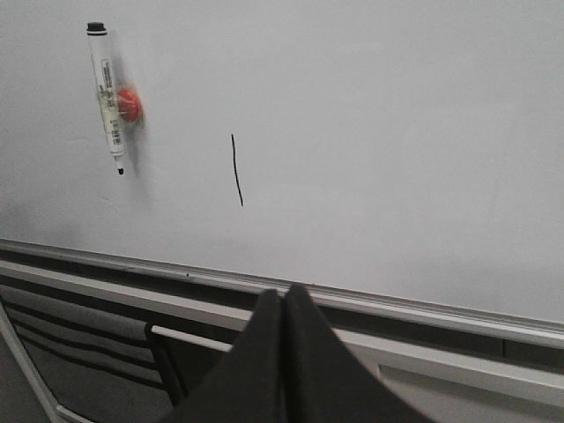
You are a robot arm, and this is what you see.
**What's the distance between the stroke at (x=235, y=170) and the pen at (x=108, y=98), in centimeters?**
12.8 centimeters

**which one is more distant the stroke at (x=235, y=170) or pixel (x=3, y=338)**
pixel (x=3, y=338)

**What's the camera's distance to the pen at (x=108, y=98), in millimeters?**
381 millimeters

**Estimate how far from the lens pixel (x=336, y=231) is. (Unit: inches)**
13.9 inches

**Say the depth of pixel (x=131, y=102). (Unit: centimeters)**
38.9 centimeters

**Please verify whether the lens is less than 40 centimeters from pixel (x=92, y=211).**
nope

